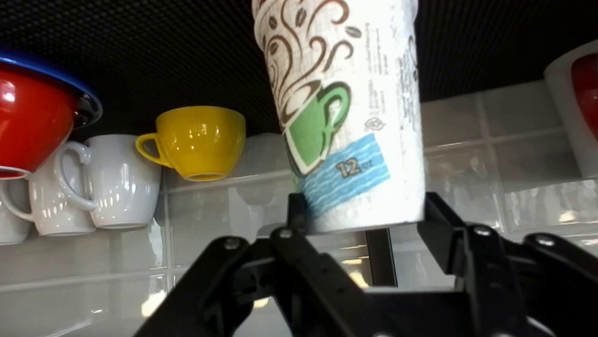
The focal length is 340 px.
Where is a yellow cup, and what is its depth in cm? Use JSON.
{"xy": [203, 140], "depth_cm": 33.5}
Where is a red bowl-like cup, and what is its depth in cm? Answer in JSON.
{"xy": [35, 108], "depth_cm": 21.3}
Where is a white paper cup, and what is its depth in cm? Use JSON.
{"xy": [345, 116], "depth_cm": 14.1}
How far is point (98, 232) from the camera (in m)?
0.474
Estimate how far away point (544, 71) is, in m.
0.333
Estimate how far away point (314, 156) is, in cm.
14.9
